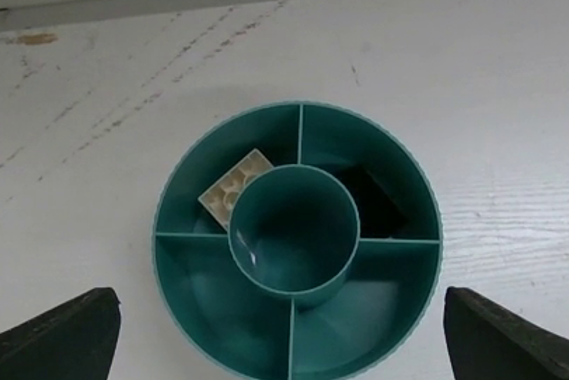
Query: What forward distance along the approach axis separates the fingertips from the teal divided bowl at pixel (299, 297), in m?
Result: About 0.062 metres
